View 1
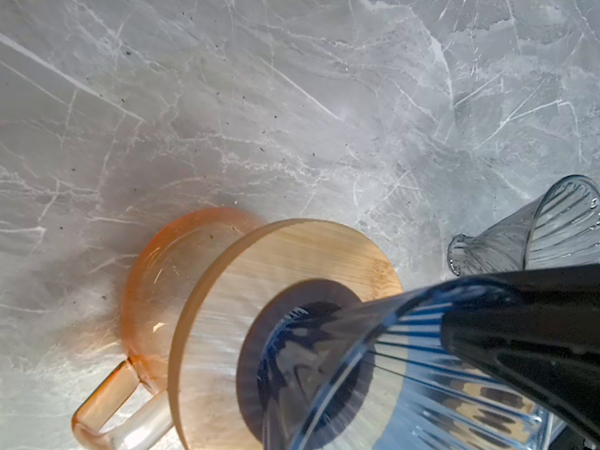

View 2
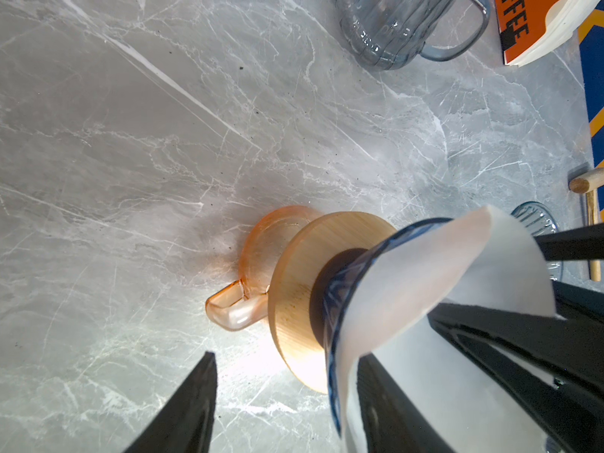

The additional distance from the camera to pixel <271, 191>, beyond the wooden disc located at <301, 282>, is 9.7 centimetres.
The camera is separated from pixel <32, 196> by 16.2 centimetres.
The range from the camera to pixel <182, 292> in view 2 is 20.2 centimetres.
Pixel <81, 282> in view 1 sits 19.3 centimetres from the camera.
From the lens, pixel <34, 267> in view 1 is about 18.3 centimetres away.
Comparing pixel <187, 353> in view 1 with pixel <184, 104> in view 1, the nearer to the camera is pixel <187, 353> in view 1.
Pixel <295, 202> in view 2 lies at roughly 24.2 centimetres from the camera.
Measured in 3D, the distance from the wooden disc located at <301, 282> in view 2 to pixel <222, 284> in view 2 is 10.7 centimetres.
